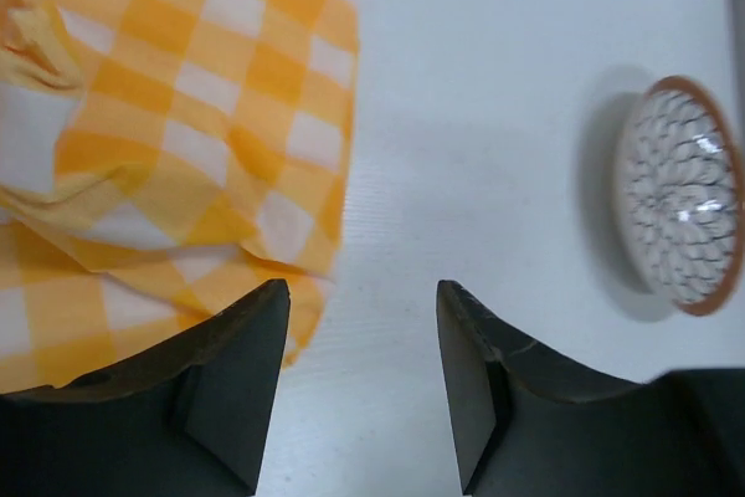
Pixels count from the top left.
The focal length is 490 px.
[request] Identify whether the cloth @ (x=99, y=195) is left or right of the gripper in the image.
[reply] left
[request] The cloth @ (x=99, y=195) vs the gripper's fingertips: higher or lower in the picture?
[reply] higher
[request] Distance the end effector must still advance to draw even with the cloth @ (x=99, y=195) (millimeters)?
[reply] 21
